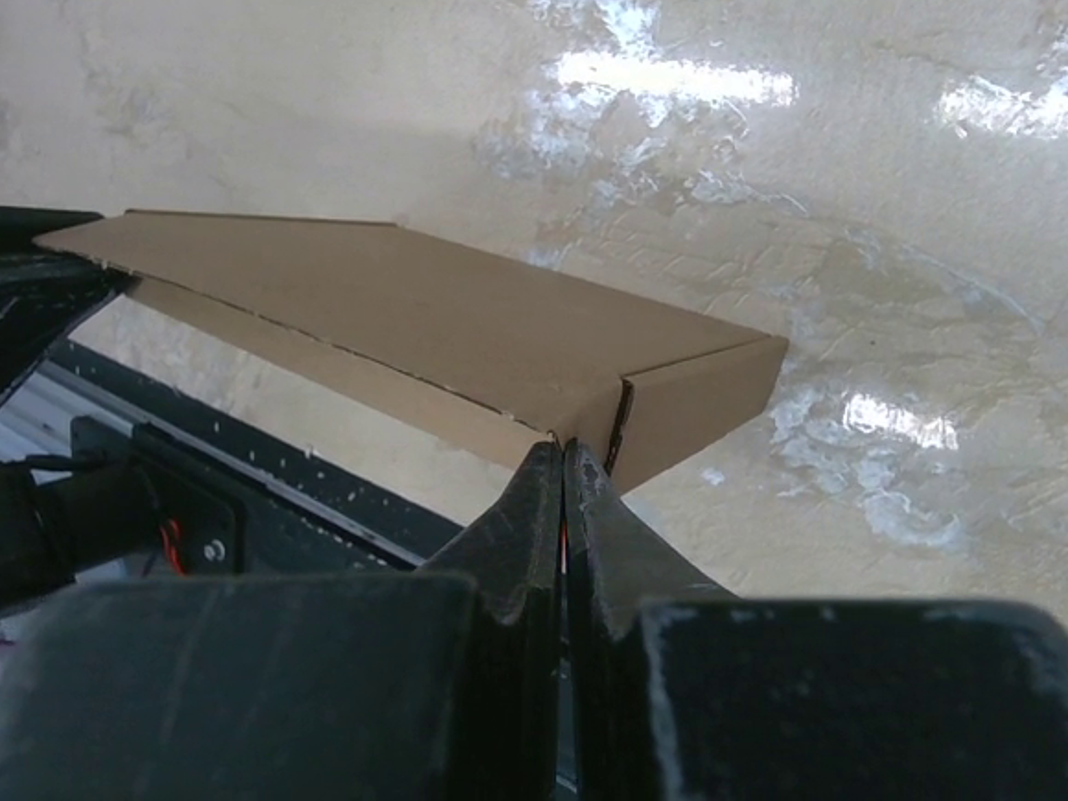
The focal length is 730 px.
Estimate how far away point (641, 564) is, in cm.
8.4
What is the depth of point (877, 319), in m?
0.25
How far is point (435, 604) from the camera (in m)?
0.03
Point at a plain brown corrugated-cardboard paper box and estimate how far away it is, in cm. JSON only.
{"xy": [496, 354], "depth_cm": 18.1}
